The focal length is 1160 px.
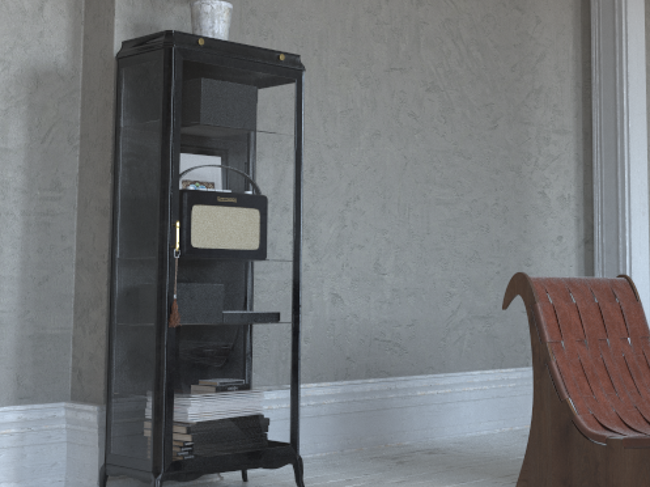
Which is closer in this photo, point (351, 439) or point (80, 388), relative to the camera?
point (80, 388)

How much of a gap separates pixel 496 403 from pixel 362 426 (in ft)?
2.93

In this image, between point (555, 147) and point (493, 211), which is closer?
point (493, 211)

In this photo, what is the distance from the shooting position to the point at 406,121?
17.0 feet

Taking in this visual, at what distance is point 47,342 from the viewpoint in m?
3.98

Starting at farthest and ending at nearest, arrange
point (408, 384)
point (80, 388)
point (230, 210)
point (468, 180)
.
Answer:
point (468, 180) → point (408, 384) → point (80, 388) → point (230, 210)

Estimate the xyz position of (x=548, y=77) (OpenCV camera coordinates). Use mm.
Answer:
(1164, -860, 5931)

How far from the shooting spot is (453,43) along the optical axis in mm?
5420

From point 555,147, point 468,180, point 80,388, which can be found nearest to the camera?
point 80,388

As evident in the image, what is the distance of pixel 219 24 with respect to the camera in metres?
3.81

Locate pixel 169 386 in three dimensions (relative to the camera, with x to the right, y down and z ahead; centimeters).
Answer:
(-46, 43, 355)

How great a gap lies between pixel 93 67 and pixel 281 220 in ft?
2.81

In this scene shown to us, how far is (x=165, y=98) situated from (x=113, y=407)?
3.21 ft

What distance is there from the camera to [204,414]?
3.64 m

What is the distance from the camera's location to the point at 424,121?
5.27 m

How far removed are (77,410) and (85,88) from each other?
3.58 feet

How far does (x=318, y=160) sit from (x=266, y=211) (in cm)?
104

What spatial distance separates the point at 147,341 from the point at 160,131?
64cm

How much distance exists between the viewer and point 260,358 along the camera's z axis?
379 cm

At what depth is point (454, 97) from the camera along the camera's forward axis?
5.42 metres

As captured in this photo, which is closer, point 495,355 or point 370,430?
point 370,430

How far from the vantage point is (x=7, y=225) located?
3.88m

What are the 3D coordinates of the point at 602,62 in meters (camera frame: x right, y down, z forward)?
(1.47, -0.96, 6.03)
